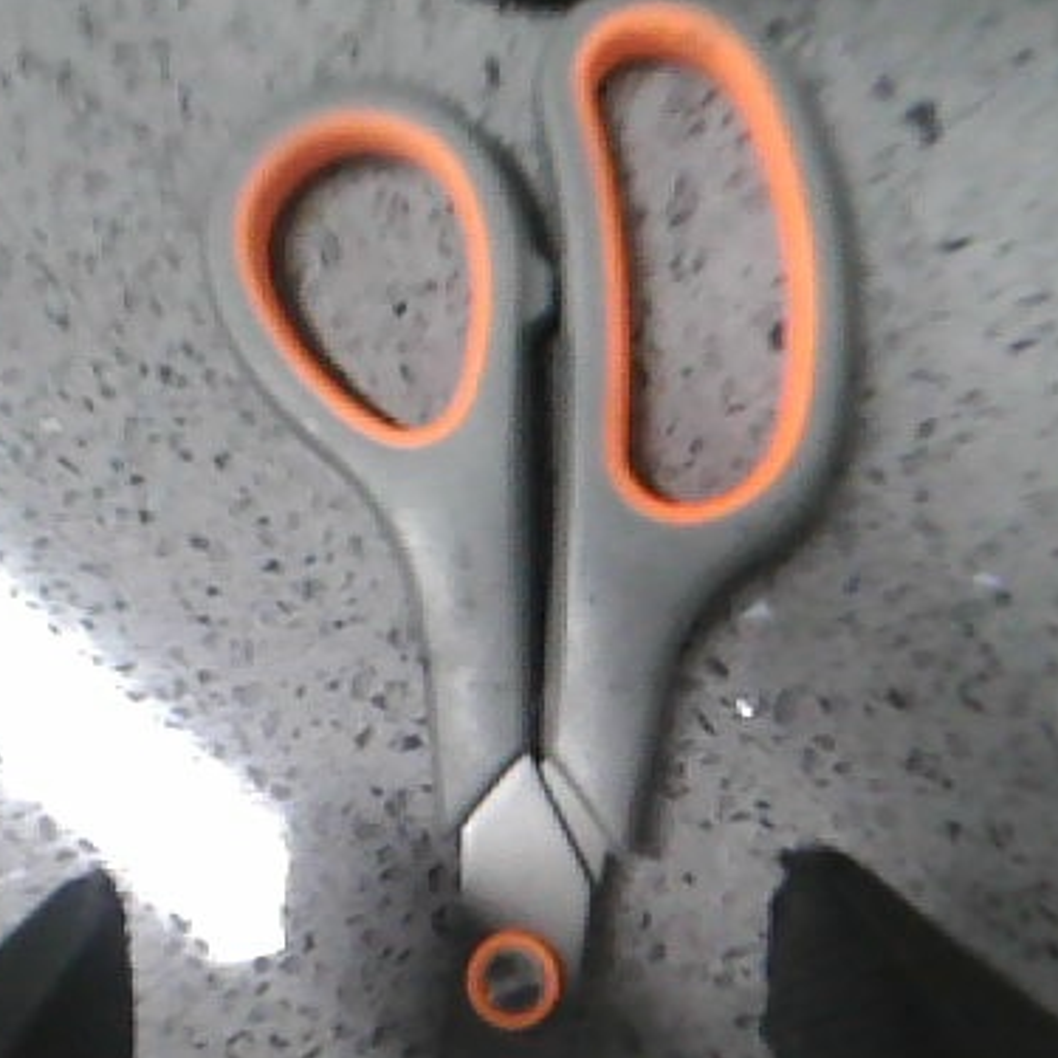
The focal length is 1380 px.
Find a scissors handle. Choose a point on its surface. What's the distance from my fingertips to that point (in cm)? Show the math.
Where the fingertips would meet: pixel (472, 966), depth: about 11.7 cm
Scissors handle: pixel (644, 557), depth: about 16.2 cm
Forward = object depth - fingertip depth = 16.2 - 11.7 = 4.5 cm
Right of the fingertips: about 2.1 cm
Down from the fingertips: about -3.6 cm
Total distance = sqrt(forward^2 + right^2 + down^2) = sqrt(4.5^2 + 2.1^2 + (-3.6)^2) = 6.1 cm
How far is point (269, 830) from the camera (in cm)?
17.2
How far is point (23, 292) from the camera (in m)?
0.183
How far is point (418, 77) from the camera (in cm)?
18.3
